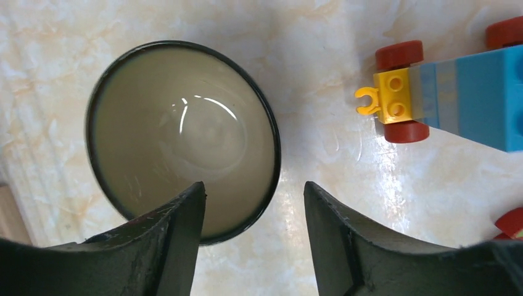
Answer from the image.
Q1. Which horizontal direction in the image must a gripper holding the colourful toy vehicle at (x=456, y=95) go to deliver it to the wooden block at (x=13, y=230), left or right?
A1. left

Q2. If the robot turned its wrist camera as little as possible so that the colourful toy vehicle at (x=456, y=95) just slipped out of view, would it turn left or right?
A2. left

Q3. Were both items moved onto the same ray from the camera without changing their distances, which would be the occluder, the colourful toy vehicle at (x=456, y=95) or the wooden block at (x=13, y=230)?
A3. the colourful toy vehicle

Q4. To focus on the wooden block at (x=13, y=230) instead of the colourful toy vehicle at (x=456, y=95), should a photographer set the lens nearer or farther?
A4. farther

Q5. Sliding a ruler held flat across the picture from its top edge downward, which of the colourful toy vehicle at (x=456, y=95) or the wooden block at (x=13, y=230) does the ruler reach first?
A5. the colourful toy vehicle

